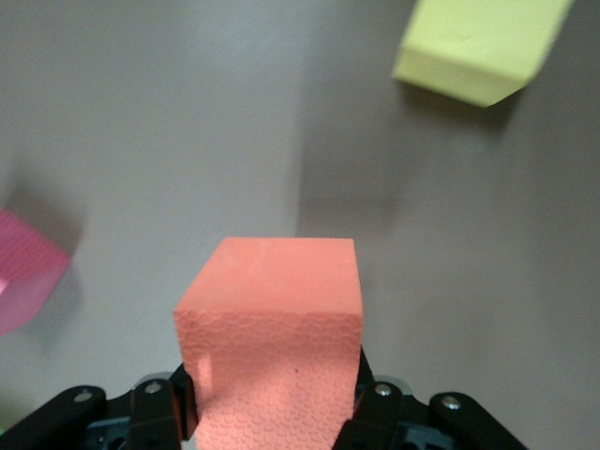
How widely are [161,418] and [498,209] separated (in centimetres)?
23.1

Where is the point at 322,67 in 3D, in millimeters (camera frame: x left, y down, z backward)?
(-13, -103, -231)

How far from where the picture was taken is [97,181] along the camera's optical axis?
25.3cm

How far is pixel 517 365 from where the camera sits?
0.855 feet

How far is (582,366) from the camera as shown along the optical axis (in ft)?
0.843

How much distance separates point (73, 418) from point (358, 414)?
7.7 cm

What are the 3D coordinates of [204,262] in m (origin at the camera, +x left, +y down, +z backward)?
(0.070, 0.024, -0.259)

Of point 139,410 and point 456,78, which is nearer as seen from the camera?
point 139,410

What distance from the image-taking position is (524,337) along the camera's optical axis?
0.256m

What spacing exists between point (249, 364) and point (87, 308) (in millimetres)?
214

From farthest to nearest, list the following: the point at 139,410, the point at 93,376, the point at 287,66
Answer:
the point at 93,376
the point at 287,66
the point at 139,410

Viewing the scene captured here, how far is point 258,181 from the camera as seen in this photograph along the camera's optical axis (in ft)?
0.809

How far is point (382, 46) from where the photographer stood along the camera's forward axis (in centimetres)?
22.6

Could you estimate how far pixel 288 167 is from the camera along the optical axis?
244 millimetres

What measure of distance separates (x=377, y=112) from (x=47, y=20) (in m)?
0.222

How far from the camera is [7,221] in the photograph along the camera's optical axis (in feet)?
0.829

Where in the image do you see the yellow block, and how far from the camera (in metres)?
(480, 46), 0.169 metres

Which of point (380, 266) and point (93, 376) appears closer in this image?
point (380, 266)

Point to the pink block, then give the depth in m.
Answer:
(23, 281), 0.226 m
